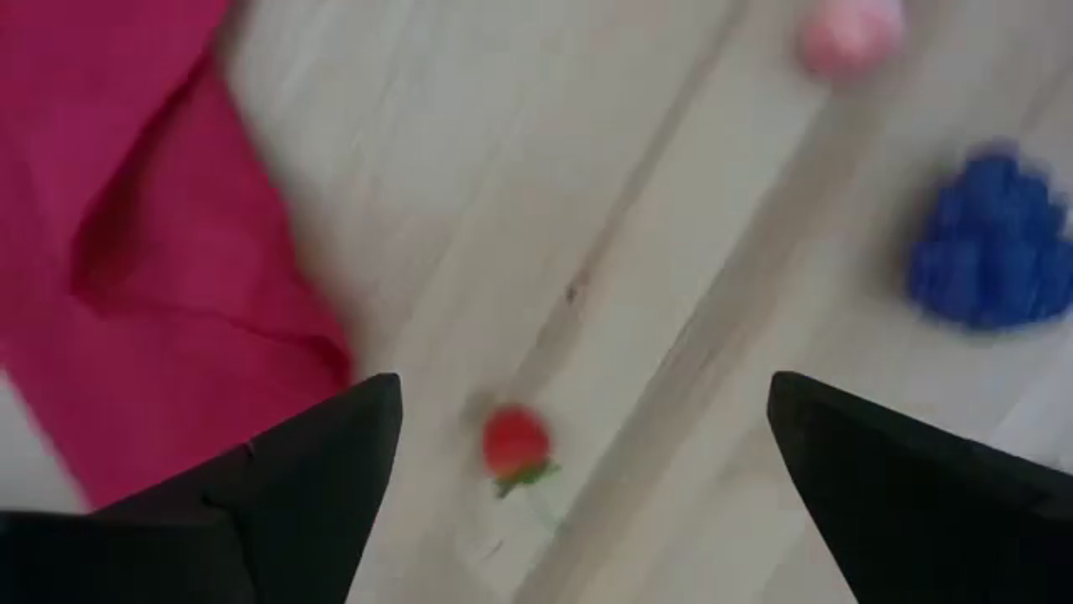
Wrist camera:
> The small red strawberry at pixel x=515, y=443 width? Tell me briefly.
Maybe 26 mm.
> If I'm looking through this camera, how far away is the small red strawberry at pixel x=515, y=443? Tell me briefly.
Maybe 201 mm.
